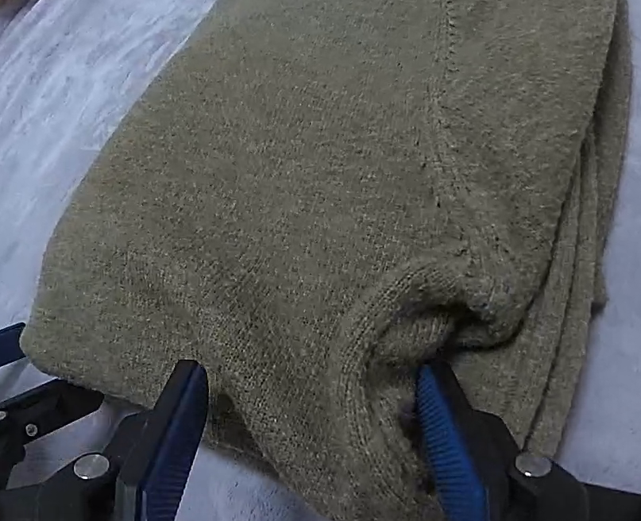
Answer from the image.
1. At what distance from the camera does the spot at (577,76) appear? Round it. Answer in a sentence.
That's 0.13 metres.
2. How much farther from the camera is the spot at (165,5) than the spot at (615,76)? Round it. Tell me briefly.
0.21 metres, approximately.
3. Quick one: the spot at (214,111) or the spot at (347,515), which is farther out from the camera? Answer in a sentence.
The spot at (214,111) lies farther out.
4. Nearer to camera: the spot at (522,357), or the spot at (30,160)? Tell me briefly.
Going with the spot at (522,357).
5. How far is it from the spot at (30,160) over to the spot at (522,357)? Round it. Tell me briefly.
~0.40 metres
